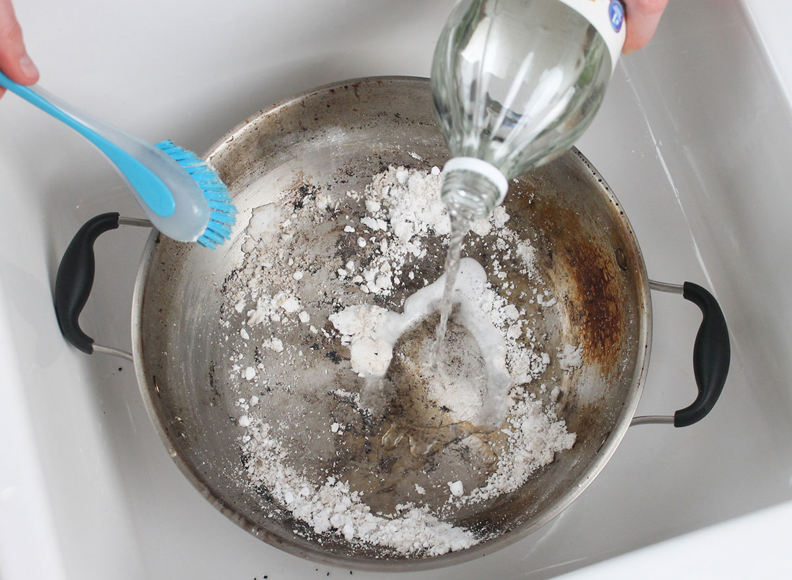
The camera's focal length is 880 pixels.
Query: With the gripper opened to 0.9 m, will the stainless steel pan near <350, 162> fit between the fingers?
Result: yes
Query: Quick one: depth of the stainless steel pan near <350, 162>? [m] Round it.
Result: 0.58 m
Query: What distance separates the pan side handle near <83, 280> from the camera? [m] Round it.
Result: 0.50 m
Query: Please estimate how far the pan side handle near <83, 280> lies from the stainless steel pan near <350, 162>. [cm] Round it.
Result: 18 cm
